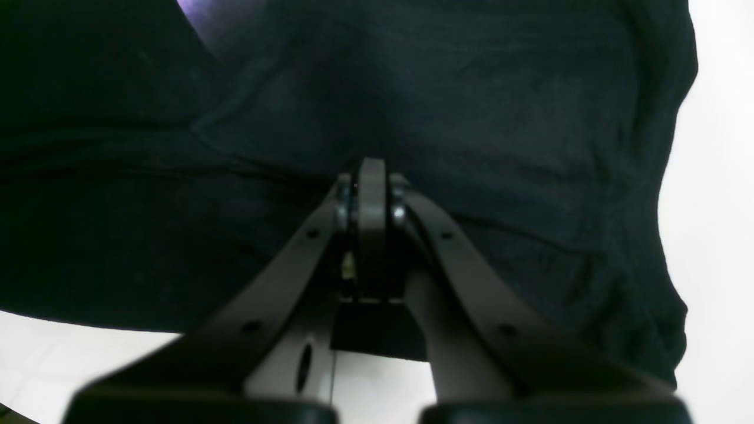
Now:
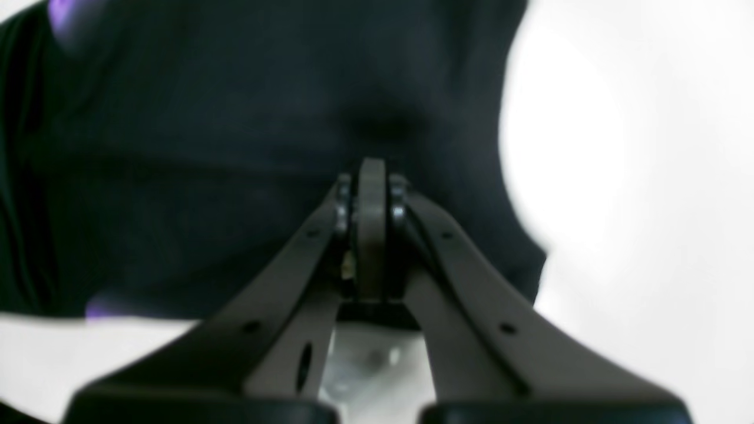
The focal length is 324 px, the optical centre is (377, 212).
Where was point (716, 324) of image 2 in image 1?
[715, 380]
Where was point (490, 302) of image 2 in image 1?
on the gripper
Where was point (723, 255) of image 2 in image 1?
[730, 317]
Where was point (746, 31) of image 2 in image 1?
out of view
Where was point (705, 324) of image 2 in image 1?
[706, 380]
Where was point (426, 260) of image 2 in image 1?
on the gripper
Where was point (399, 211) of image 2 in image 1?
on the gripper
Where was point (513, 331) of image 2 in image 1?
on the gripper
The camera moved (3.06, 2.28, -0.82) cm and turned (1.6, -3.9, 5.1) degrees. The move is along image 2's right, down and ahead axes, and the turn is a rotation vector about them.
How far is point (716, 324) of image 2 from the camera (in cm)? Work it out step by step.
Match in image 1: (715, 380)
Lens distortion: too large to triangulate
Estimated depth: about 17.8 cm
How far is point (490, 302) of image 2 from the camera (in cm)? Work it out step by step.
Match in image 1: it moves with the camera, so can't triangulate
Estimated depth: about 6.4 cm
